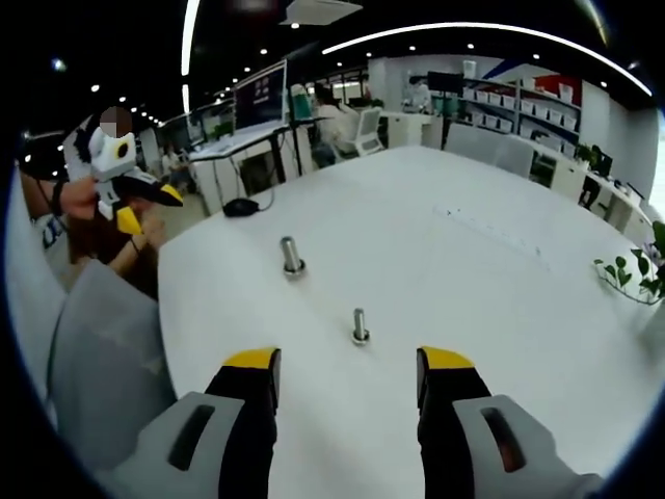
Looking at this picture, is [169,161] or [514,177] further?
[169,161]

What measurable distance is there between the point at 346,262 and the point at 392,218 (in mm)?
160

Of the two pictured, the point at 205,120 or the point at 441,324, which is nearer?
the point at 441,324

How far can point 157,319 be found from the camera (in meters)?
0.294

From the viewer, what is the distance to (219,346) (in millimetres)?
244

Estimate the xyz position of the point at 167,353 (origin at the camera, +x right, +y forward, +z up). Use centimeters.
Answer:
(-25.7, 22.7, -15.0)

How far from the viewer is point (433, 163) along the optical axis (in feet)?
2.475

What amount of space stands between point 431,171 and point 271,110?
590 millimetres

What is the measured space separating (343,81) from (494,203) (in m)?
4.727

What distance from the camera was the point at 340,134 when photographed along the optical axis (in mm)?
2041

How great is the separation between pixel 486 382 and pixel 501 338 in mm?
67

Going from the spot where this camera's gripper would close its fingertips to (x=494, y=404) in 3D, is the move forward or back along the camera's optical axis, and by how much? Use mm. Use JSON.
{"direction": "back", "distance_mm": 82}

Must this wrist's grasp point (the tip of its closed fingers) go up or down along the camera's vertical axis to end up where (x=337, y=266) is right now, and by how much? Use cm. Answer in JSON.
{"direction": "up", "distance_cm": 4.1}

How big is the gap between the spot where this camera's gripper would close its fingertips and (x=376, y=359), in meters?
0.118

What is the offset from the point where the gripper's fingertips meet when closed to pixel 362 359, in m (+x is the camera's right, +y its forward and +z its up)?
(0.020, 0.099, -0.056)

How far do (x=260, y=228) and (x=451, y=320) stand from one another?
0.415 metres

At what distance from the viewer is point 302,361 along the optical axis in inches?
8.99

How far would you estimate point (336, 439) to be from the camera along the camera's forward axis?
15.5 centimetres

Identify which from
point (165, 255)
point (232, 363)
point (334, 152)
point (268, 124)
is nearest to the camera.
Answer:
point (232, 363)

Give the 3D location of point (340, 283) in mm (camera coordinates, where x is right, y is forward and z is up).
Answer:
(0, 319, -44)

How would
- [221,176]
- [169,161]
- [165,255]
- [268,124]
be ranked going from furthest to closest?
[169,161] > [221,176] > [268,124] > [165,255]

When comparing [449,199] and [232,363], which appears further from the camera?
[449,199]

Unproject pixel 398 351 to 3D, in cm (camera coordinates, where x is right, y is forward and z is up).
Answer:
(6.5, 22.6, -11.2)

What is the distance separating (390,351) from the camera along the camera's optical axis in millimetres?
227

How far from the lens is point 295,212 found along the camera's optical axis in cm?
51.0

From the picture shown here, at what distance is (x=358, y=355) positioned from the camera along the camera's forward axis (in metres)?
0.229

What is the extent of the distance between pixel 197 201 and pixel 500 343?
12.867 feet
